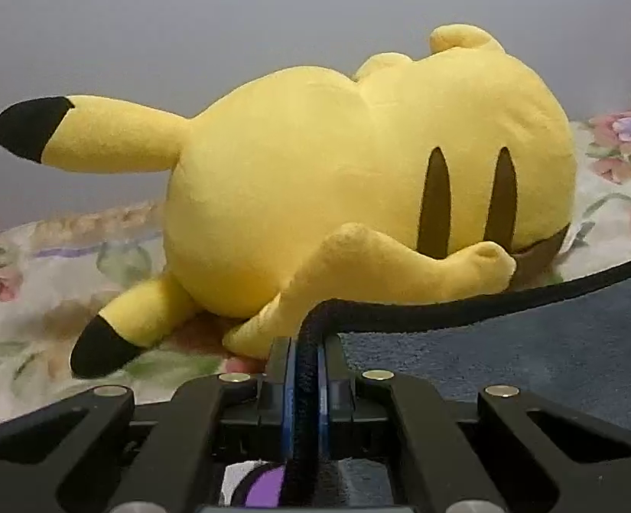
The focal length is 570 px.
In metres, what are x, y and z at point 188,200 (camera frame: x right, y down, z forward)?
(-0.099, -0.043, 0.435)

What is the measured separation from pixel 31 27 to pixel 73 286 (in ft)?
3.306

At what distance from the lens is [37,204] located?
1461mm

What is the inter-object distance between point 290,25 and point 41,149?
3.657 ft

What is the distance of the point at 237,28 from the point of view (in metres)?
1.368

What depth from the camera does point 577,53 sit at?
1547mm

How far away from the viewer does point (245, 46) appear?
1.391 meters

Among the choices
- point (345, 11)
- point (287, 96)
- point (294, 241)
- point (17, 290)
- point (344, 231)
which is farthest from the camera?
point (345, 11)

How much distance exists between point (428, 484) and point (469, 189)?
1.350 ft

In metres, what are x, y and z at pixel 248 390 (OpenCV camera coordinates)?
(-0.013, 0.026, 0.107)

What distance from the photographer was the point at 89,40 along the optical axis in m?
1.304

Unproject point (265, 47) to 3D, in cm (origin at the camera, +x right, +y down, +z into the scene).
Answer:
(-12.9, -53.8, 140.3)

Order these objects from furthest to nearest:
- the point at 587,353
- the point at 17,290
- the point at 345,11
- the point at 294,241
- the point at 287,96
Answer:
the point at 345,11
the point at 17,290
the point at 287,96
the point at 294,241
the point at 587,353

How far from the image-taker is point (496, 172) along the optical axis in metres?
0.451

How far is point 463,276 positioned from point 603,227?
29.0 cm

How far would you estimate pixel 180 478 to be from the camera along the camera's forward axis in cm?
6.9

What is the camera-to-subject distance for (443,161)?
17.84 inches

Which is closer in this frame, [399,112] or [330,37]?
[399,112]

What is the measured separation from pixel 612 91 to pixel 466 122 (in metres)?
1.495

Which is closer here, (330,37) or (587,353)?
(587,353)

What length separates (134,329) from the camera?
484mm

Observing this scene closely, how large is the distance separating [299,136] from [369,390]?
0.347m

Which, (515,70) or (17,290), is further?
(17,290)
